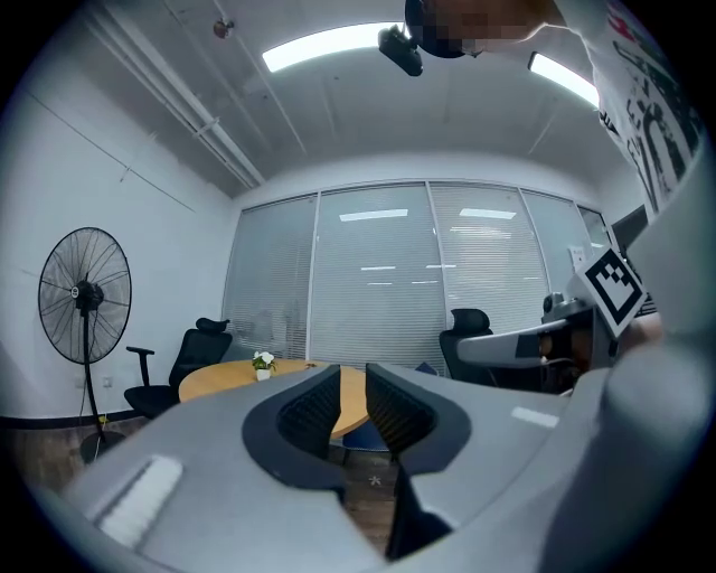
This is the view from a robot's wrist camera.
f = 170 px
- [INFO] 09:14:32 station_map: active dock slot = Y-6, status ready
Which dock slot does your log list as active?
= The log lists Y-6 as the active dock slot.
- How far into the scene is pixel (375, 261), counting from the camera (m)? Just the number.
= 1.41
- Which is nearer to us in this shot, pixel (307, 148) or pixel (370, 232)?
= pixel (370, 232)
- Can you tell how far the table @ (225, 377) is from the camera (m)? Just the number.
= 0.68
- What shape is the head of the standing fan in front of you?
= Round, like a disc
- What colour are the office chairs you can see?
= The office chairs are black.
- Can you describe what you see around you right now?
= I'm in an office-like room with a wooden-topped table, black chairs, a standing fan by the left wall and a row of glass panels with blinds at the back. My gripper's jaws are in the foreground, and a person is partly visible at the upper right. A second device with a black-and-white square marker is on the right.
